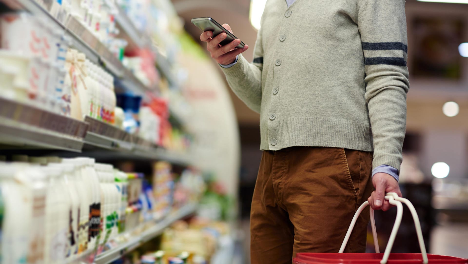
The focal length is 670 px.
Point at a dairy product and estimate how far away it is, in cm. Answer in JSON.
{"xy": [73, 206], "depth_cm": 198.6}
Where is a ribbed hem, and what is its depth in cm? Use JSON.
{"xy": [319, 134], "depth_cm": 213.6}
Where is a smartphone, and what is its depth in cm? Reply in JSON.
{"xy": [215, 29], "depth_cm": 217.1}
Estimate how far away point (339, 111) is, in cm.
214.6
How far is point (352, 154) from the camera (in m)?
2.12
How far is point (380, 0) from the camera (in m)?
2.13
